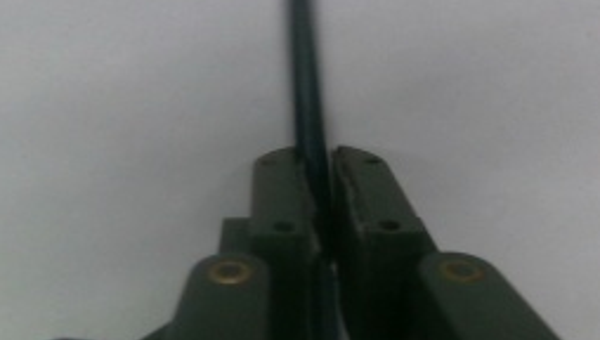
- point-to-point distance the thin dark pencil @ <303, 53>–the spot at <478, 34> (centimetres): 3.6
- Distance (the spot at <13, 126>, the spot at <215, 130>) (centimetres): 4.1
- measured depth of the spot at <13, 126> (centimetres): 10.0
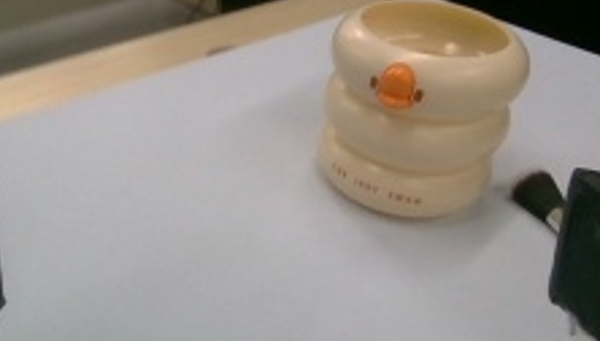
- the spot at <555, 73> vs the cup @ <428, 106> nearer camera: cup @ <428, 106>
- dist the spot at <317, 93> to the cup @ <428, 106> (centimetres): 17.2
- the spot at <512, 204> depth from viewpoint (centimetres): 37.0
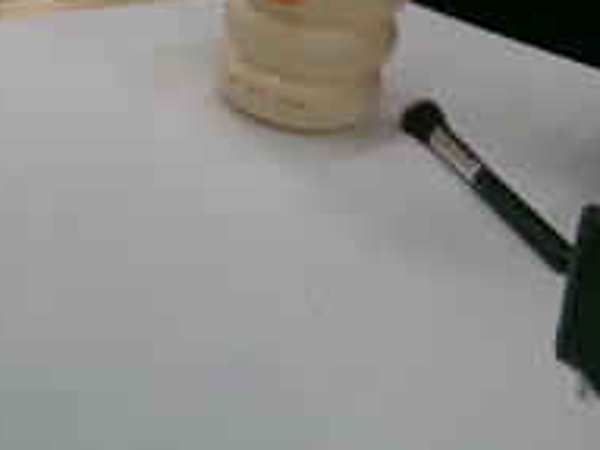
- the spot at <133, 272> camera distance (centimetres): 26.5
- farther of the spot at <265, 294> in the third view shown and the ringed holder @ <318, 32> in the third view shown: ringed holder @ <318, 32> in the third view shown
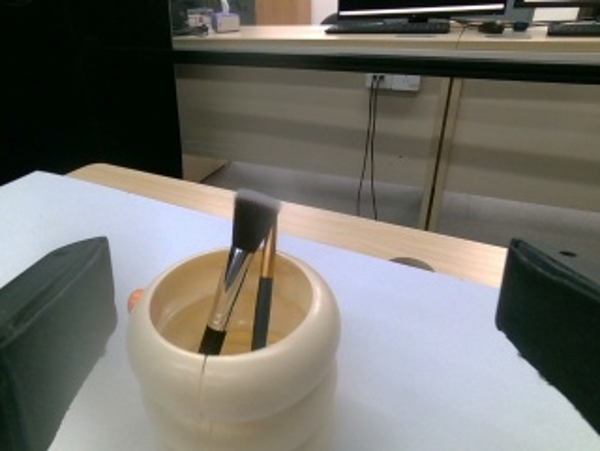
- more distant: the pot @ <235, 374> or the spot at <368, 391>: spot at <368, 391>
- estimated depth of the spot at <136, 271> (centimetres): 37.0
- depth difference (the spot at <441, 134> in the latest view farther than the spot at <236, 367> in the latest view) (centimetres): 124.9
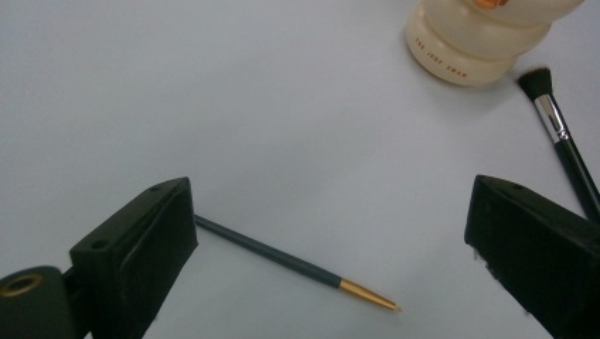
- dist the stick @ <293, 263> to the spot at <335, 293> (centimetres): 3.2
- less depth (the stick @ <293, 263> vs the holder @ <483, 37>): stick
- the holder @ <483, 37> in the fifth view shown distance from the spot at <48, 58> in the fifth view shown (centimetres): 32.1
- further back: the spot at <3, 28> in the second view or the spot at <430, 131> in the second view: spot at <3, 28> in the second view
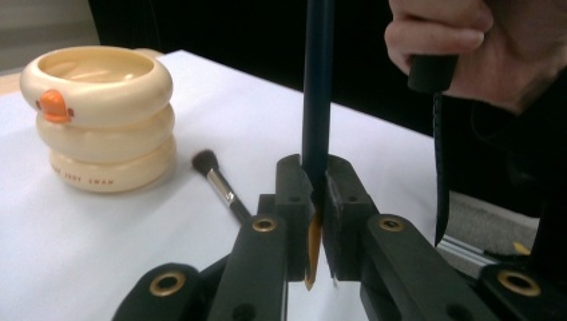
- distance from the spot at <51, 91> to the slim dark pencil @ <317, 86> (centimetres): 19.1
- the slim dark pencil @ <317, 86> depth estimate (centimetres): 9.5
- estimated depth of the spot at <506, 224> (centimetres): 116.3
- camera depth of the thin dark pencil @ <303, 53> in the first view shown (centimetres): 10.3
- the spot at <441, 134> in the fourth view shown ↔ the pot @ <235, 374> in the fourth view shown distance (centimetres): 139.5
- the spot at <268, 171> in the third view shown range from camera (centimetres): 35.7
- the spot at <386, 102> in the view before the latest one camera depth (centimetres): 25.5
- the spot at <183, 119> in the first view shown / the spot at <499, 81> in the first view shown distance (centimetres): 6.6
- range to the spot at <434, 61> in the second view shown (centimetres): 29.0
